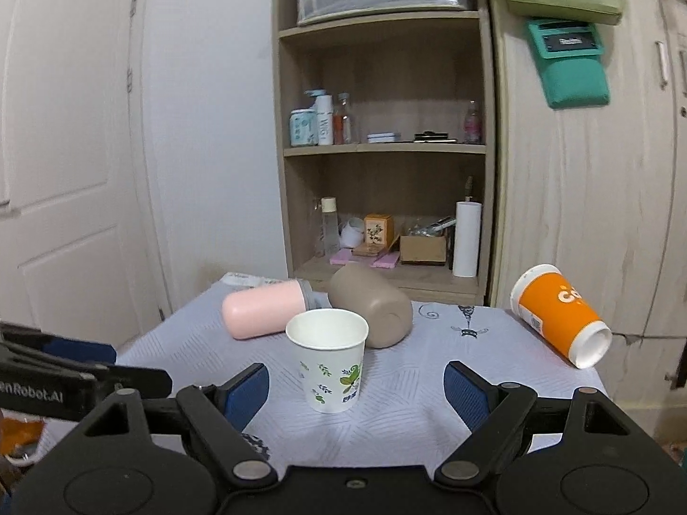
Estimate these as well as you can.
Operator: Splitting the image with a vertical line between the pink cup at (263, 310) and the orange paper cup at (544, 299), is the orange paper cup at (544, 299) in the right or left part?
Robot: right
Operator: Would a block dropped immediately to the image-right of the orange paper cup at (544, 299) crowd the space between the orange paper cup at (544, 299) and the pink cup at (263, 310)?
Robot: no
